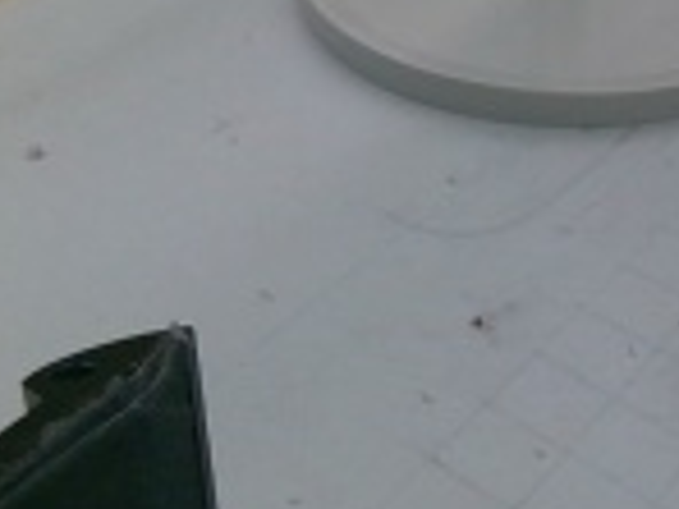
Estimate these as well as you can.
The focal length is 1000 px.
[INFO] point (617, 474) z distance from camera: 21 cm
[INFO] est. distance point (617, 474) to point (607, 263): 7 cm
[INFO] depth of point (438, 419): 23 cm
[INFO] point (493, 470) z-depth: 22 cm
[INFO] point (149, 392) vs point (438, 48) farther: Point (438, 48)
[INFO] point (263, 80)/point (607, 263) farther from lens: Point (263, 80)
